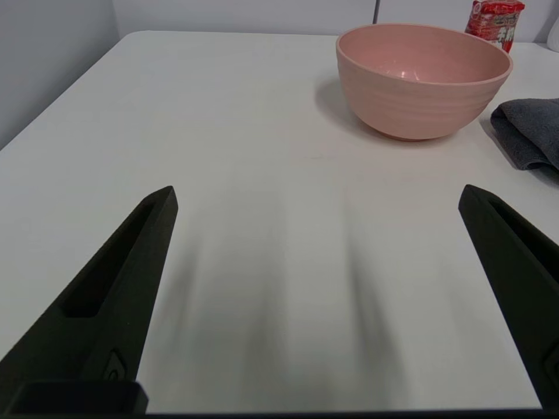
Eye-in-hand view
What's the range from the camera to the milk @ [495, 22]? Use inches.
15.7 inches
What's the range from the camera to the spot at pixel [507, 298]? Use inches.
3.7 inches
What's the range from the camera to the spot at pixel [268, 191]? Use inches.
11.6 inches
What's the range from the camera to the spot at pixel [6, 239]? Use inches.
10.1 inches
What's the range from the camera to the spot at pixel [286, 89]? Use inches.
17.2 inches
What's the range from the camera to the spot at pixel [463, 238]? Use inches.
10.0 inches
